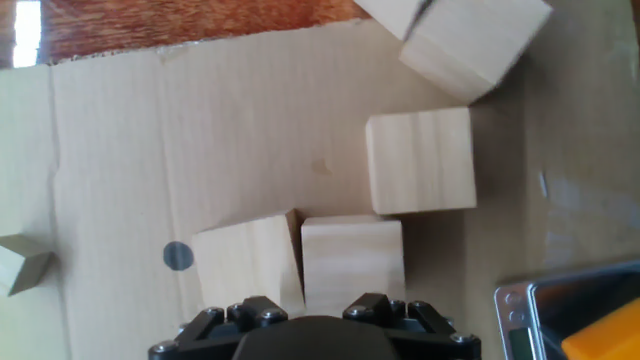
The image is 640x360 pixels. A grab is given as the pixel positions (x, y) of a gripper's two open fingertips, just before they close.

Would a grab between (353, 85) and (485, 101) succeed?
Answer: No

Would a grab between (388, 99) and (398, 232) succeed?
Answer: Yes

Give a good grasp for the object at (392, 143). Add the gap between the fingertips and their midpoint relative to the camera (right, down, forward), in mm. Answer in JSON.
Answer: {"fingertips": [[354, 167], [476, 158]], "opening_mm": 81, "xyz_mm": [61, -8, 300]}

